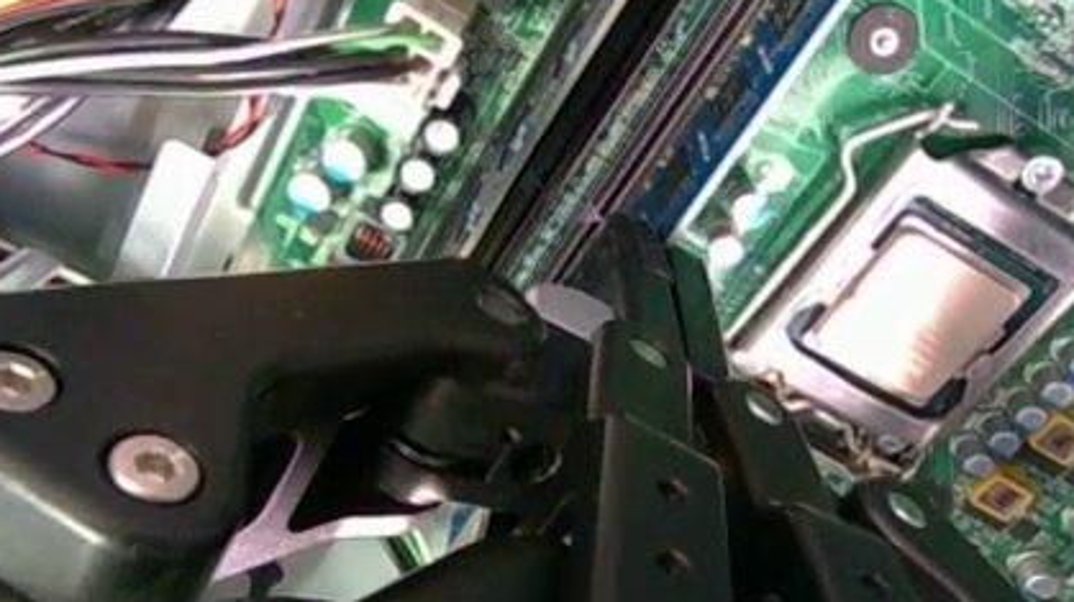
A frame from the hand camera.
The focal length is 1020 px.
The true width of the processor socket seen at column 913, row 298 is fifty-seven millimetres.
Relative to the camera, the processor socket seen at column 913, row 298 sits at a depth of one hundred ninety-two millimetres.
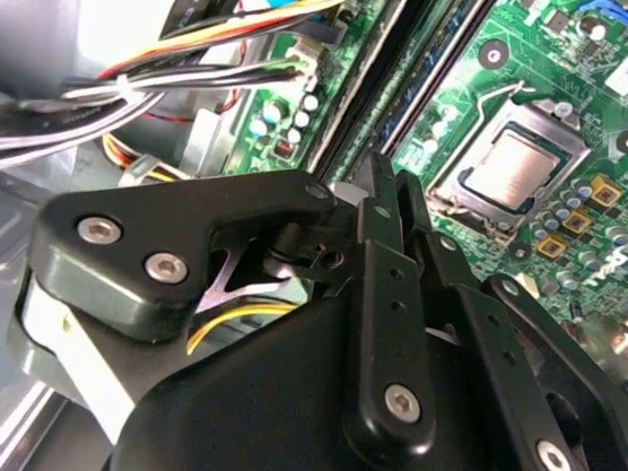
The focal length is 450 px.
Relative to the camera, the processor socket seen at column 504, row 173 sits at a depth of two hundred four millimetres.
